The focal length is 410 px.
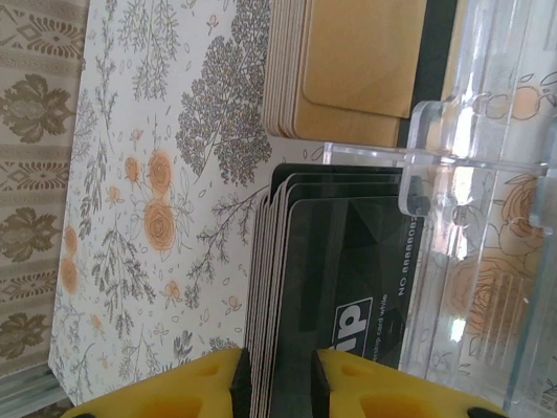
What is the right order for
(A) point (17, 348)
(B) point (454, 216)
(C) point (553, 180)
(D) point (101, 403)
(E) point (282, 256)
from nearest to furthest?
(D) point (101, 403), (E) point (282, 256), (C) point (553, 180), (B) point (454, 216), (A) point (17, 348)

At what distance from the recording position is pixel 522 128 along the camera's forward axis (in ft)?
0.531

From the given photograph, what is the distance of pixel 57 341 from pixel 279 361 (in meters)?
0.477

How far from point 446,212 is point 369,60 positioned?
0.115 metres

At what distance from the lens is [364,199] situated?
0.326 feet

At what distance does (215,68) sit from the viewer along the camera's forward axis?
0.267 metres

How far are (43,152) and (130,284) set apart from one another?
184 mm

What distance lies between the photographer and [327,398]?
0.238ft

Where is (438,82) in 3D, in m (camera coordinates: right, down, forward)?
(0.040, -0.032, 0.103)

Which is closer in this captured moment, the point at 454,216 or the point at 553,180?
the point at 553,180

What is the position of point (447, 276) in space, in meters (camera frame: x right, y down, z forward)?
(0.076, 0.030, 0.184)

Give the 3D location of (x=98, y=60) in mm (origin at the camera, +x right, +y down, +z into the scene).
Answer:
(-158, -131, 357)

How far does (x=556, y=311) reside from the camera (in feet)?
0.522

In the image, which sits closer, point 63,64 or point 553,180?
point 553,180

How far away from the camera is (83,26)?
400 mm

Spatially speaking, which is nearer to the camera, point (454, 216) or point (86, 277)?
point (454, 216)

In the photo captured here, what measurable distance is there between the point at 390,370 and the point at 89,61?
0.385 meters

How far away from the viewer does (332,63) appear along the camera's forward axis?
0.083 meters

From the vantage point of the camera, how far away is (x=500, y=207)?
0.553ft

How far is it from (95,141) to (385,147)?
339mm

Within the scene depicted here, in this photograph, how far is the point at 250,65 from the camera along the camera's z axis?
0.247 meters

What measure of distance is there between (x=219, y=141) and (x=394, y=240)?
0.601 feet

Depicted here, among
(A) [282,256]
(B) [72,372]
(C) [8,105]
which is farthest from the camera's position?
(B) [72,372]
